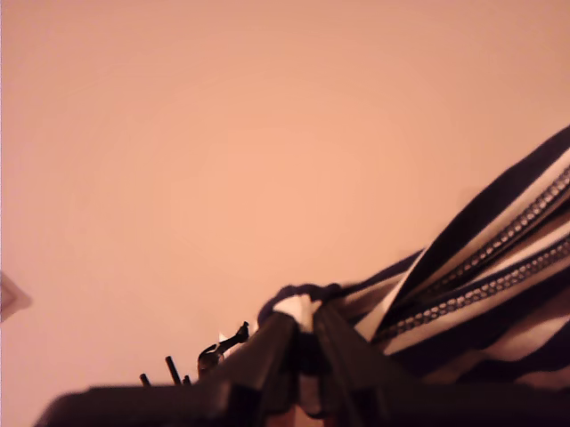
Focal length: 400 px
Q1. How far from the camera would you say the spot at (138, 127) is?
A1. 44.9 cm

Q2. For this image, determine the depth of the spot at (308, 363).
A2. 11.5 cm

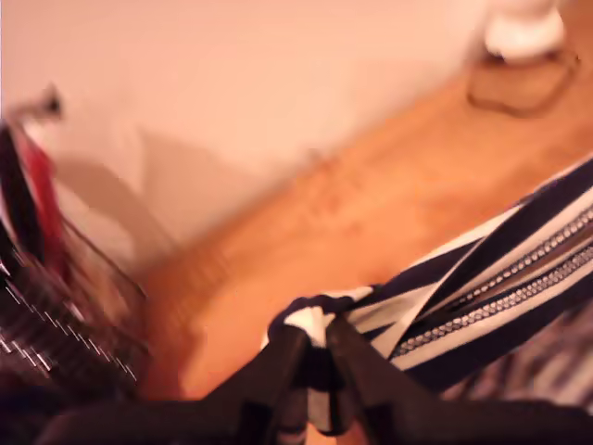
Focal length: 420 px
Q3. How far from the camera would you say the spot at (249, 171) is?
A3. 52.4 cm

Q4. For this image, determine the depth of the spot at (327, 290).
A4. 40.6 cm

